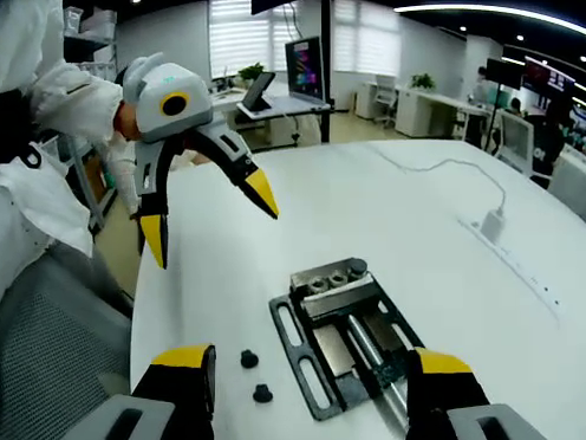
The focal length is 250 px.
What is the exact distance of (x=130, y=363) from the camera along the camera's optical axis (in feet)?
0.74

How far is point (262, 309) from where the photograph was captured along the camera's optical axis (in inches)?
10.88

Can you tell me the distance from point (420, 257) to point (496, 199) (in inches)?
14.66

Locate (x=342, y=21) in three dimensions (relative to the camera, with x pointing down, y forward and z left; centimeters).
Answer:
(-359.7, 343.6, -83.4)

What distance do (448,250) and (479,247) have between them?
71 mm

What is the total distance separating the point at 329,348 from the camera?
20.8 centimetres

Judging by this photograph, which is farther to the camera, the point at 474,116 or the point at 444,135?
the point at 444,135

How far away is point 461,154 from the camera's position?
735 mm

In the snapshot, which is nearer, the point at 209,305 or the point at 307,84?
the point at 209,305

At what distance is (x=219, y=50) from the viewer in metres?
3.40

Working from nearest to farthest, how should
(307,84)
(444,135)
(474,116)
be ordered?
(307,84)
(474,116)
(444,135)

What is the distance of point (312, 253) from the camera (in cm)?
35.2

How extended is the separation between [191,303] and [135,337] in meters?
0.09

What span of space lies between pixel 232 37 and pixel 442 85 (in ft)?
14.60

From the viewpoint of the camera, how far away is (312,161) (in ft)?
2.06

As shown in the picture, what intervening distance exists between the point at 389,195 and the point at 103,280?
1.745 feet

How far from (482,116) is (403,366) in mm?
3892

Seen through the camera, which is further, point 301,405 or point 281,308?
point 281,308

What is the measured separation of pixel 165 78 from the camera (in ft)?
0.56

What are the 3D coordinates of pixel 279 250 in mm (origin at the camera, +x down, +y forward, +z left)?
(44, 361, 20)

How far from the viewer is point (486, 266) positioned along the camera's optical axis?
306mm

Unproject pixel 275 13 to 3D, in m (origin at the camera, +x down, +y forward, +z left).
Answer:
(-3.581, 3.259, 0.341)

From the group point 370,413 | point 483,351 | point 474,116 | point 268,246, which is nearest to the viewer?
point 370,413
